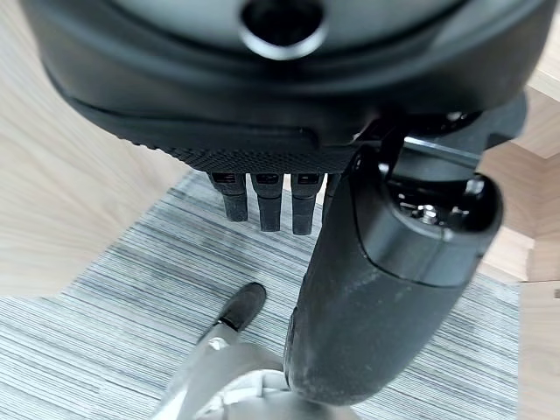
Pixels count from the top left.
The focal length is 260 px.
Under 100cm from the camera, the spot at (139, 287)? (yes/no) yes
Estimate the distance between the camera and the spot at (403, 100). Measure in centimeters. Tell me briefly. Roughly 4.8cm.
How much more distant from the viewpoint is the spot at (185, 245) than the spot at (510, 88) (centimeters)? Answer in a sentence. It's 51.8cm deeper.
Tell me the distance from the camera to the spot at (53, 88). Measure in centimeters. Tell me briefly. Close to 24.7cm.
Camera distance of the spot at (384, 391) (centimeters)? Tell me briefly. About 54.7cm.
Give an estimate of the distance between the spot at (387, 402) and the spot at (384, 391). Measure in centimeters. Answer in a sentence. I'd say 2.2cm.
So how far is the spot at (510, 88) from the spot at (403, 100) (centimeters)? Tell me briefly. 1.8cm
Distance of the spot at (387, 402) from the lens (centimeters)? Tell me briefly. 54.6cm from the camera.
